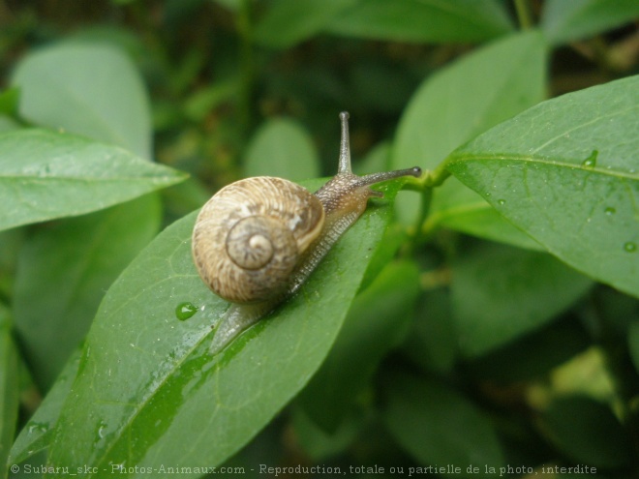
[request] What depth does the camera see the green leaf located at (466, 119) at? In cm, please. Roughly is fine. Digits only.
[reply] 10
